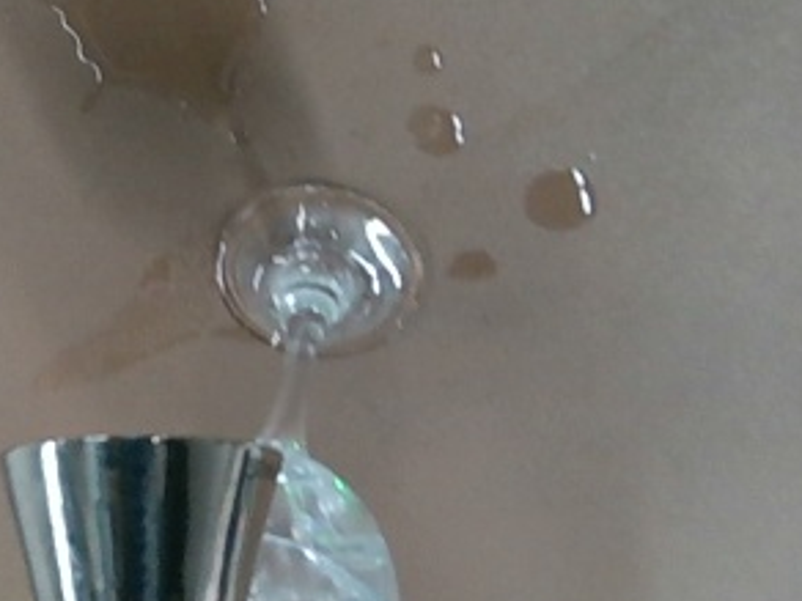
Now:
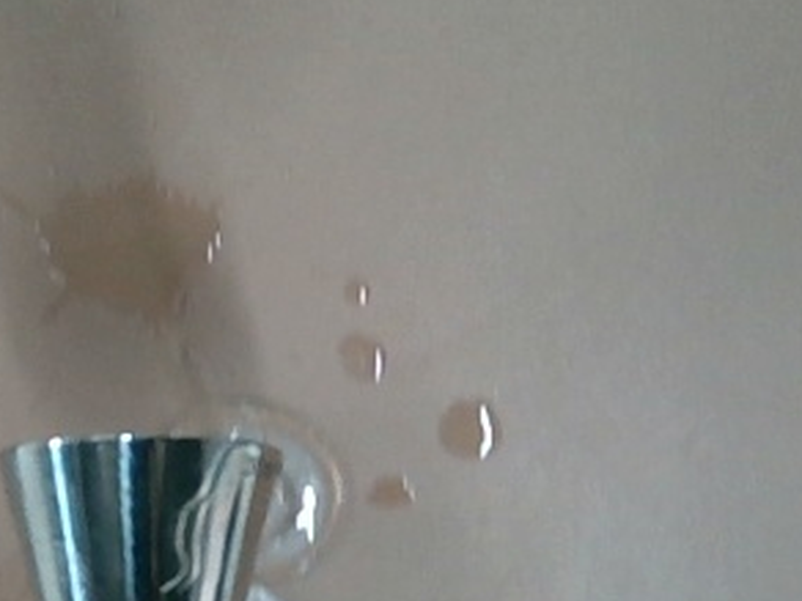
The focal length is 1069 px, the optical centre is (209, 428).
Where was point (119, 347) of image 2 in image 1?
[167, 133]
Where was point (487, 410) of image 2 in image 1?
[582, 177]
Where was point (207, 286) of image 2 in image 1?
[256, 64]
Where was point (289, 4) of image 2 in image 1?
out of view
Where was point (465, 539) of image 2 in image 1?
[556, 306]
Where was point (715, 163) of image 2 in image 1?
out of view
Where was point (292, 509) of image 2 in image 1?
[369, 284]
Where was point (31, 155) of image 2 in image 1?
out of view
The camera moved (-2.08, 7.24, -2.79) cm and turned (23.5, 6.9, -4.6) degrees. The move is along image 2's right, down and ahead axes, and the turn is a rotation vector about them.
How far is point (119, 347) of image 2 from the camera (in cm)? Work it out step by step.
Same point in image 1: (167, 133)
Lens distortion: small
With the camera's turn undone = (167, 133) rotated by (-23.5, -6.9, 4.6) degrees = (44, 571)
Disparity in y = 571 - 347 = 224 px
Pixels from centre = 571 - 428 = 143 px
Depth = (focal length * move down - pixels from centre * move ahead) / disparity = (1069 * 7.24 - 143 * (-2.79)) / 224 = (7739.56 - (-398.97)) / 224 = 8138.53 / 224 = 36.3 cm
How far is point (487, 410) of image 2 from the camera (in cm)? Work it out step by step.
Same point in image 1: (582, 177)
Lens distortion: small
With the camera's turn undone = (582, 177) rotated by (-23.5, -6.9, 4.6) degrees = (440, 648)
Disparity in y = 648 - 410 = 238 px
Pixels from centre = 648 - 428 = 220 px
Depth = (focal length * move down - pixels from centre * move ahead) / disparity = (1069 * 7.24 - 220 * (-2.79)) / 238 = (7739.56 - (-613.8)) / 238 = 8353.36 / 238 = 35.1 cm
